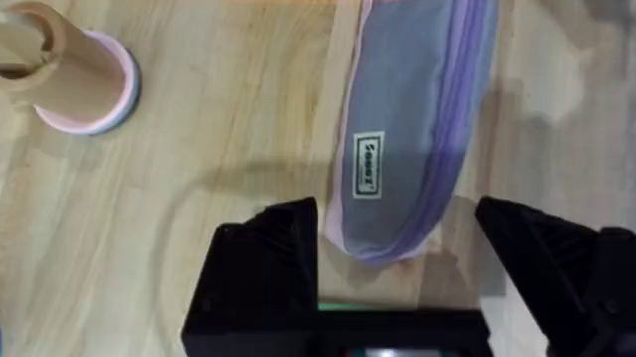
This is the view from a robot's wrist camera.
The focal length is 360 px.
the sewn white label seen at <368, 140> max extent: 4 cm
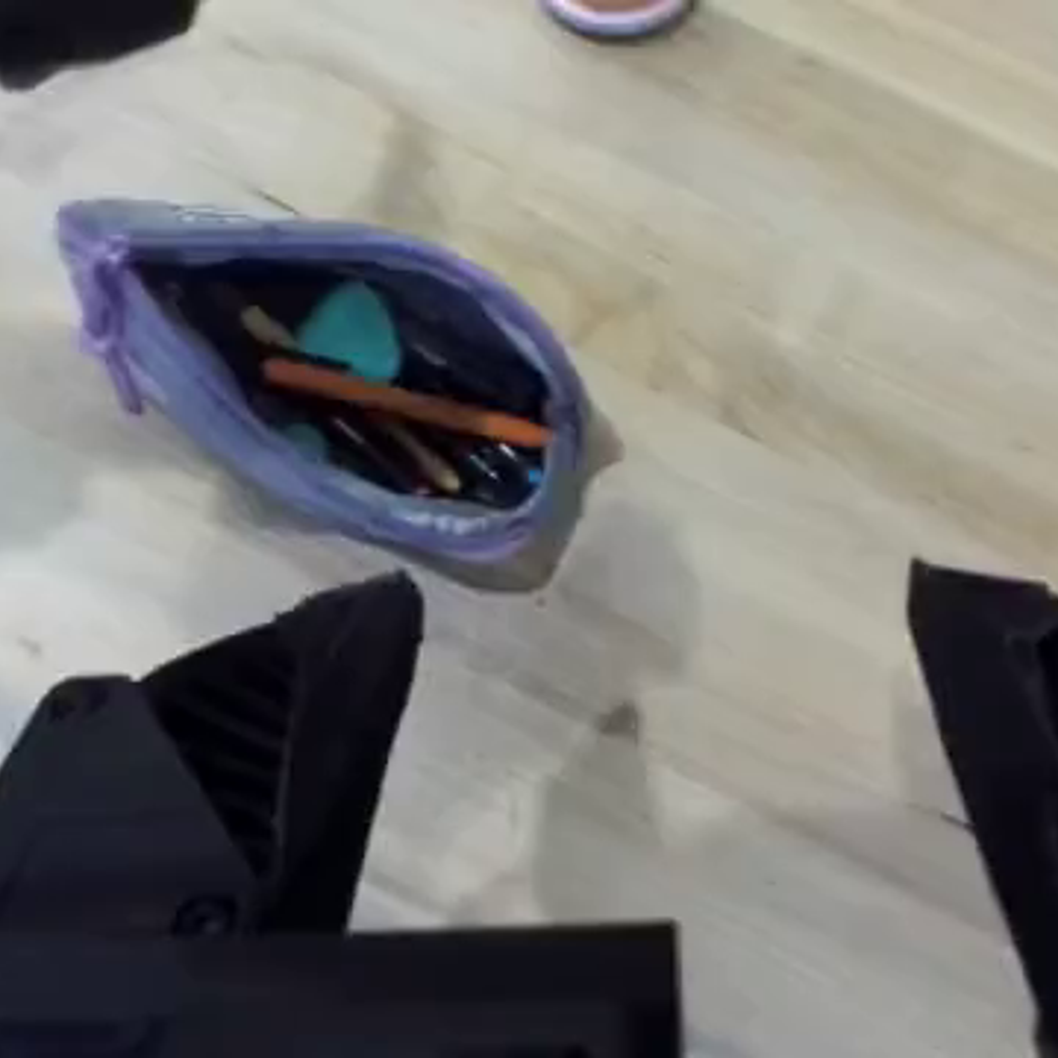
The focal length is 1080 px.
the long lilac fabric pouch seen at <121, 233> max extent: 18 cm
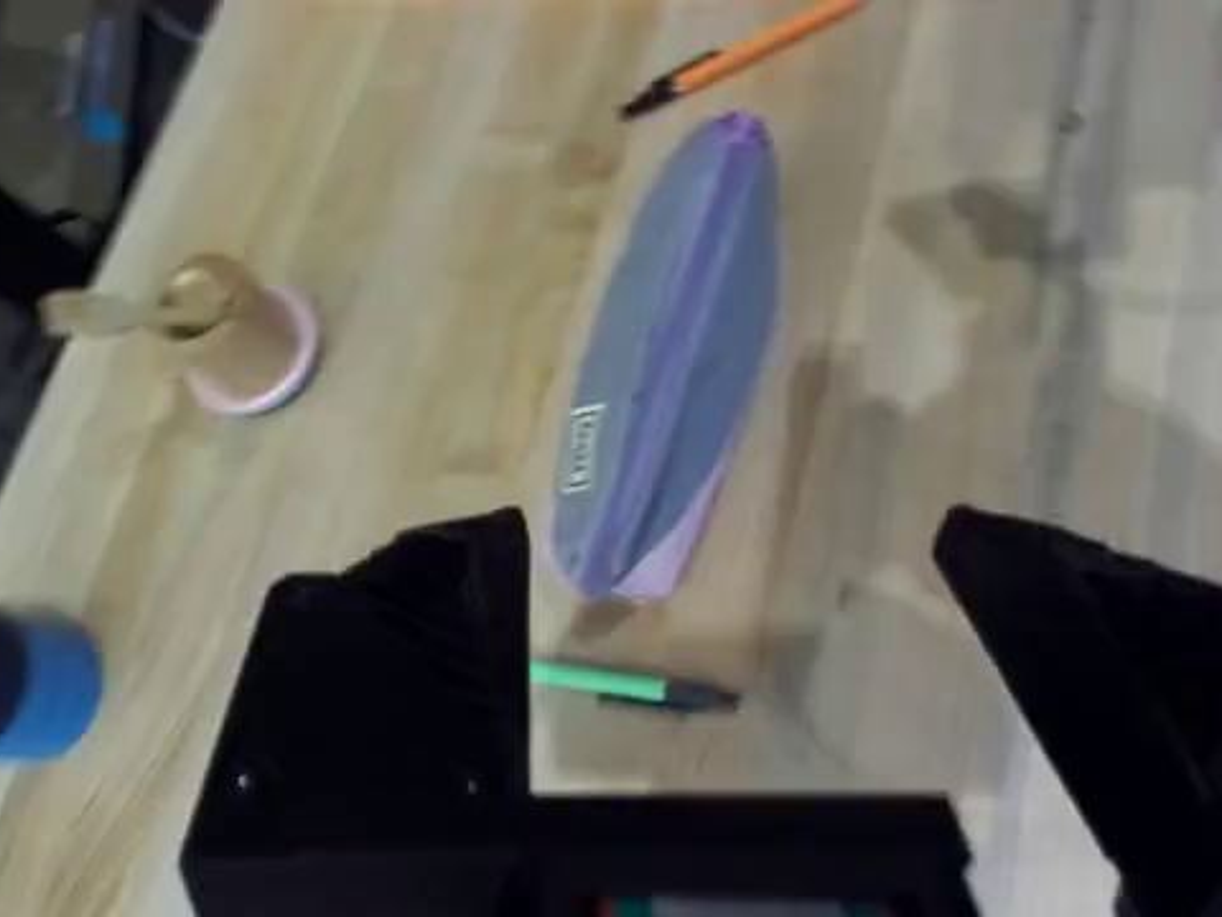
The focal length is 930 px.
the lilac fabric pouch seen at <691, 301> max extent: 22 cm
